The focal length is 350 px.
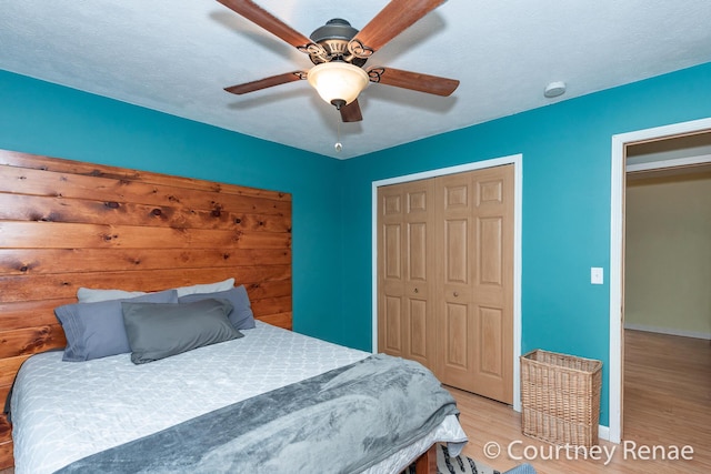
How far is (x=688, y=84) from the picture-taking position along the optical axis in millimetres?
2199

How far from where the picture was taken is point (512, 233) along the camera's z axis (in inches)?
117

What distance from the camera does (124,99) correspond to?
8.69 feet

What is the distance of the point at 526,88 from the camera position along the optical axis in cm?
247

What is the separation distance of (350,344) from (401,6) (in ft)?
12.3

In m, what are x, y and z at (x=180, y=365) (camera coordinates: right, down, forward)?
(-1.00, 0.74, 2.03)

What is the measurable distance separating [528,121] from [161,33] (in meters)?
2.64

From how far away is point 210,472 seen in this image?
114 centimetres

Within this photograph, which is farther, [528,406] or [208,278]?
[208,278]

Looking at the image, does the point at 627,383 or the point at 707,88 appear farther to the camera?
the point at 627,383

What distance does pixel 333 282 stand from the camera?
13.9 ft

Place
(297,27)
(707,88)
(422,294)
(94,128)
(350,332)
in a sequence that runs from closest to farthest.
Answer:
(297,27)
(707,88)
(94,128)
(422,294)
(350,332)

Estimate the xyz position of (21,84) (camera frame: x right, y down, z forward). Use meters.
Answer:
(-2.15, -0.98, 2.28)

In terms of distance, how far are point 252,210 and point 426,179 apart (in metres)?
1.75

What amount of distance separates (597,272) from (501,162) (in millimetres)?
1127

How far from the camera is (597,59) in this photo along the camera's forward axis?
2102 millimetres

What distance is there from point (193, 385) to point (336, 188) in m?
2.96

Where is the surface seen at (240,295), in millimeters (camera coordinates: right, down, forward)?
(-968, 496, 2984)

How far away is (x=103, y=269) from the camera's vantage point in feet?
8.41

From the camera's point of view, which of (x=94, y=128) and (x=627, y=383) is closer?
(x=94, y=128)

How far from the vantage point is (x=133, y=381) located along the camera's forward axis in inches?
70.8

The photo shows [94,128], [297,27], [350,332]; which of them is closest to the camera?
[297,27]

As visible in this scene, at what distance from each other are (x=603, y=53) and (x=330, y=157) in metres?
2.82
